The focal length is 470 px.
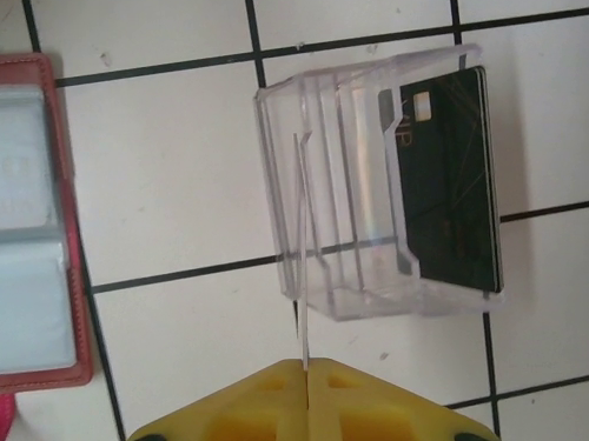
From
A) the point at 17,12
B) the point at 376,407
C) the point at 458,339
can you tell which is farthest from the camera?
the point at 458,339

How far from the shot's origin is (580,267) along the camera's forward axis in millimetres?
253

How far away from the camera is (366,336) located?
0.808 ft

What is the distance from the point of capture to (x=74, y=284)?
0.223 m

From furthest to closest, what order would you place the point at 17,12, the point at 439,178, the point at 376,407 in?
the point at 17,12
the point at 439,178
the point at 376,407

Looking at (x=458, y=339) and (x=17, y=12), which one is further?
(x=458, y=339)

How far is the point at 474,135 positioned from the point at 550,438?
201mm

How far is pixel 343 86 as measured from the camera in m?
0.227

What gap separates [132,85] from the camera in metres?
0.217

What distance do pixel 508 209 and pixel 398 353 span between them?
0.096 m

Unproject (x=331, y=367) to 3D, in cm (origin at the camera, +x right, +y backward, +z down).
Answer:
(0.7, -8.4, 2.7)

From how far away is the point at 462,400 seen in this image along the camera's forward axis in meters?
0.258

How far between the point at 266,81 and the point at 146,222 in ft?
0.295

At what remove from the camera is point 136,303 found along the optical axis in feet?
0.760

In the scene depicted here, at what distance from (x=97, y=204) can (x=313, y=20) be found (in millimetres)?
136

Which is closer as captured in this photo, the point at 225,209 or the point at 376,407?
the point at 376,407

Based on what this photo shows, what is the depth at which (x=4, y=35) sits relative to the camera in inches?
8.21

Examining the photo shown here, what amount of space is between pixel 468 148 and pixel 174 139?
0.434 ft

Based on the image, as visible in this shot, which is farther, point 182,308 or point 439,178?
point 182,308

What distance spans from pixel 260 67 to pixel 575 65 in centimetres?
16.3

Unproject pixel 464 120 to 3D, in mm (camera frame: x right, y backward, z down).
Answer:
(63, -172, -37)

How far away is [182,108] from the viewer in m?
0.221

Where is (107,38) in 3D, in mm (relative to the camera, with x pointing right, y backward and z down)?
(-86, -213, -85)
